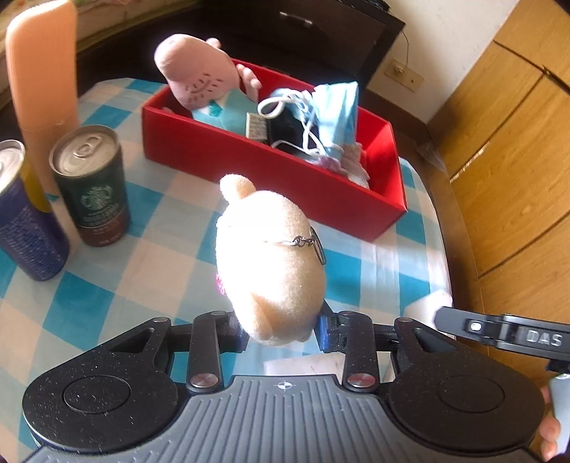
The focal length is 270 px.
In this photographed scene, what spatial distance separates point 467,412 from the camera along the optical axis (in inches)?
1.65

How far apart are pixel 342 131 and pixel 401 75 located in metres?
1.04

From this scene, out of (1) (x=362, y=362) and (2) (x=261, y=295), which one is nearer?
(1) (x=362, y=362)

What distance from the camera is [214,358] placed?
0.229 feet

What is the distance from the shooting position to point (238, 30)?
58.7 centimetres

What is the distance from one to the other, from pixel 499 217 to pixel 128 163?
2.799 ft

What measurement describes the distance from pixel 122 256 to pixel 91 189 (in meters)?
0.08

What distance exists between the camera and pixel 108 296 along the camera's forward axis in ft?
0.59

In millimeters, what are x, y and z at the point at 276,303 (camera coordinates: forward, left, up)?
(97, 3, -23)

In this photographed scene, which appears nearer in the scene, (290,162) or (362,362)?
(362,362)

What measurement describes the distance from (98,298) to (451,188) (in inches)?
40.73

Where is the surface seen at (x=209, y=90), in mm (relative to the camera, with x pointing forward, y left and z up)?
(219, 71, 143)

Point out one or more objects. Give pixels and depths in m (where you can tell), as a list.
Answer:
- cream plush toy (271,259): 0.099 m
- red box (271,178): 0.255 m
- tall peach bottle (46,71)
- pink plush (200,78): 0.204 m

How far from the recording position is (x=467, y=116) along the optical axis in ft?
2.57

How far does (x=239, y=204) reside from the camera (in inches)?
4.38

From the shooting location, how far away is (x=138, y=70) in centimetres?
44.0

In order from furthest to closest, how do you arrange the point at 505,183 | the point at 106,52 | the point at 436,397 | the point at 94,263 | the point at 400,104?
the point at 400,104, the point at 505,183, the point at 106,52, the point at 94,263, the point at 436,397

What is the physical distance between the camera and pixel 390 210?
255 mm
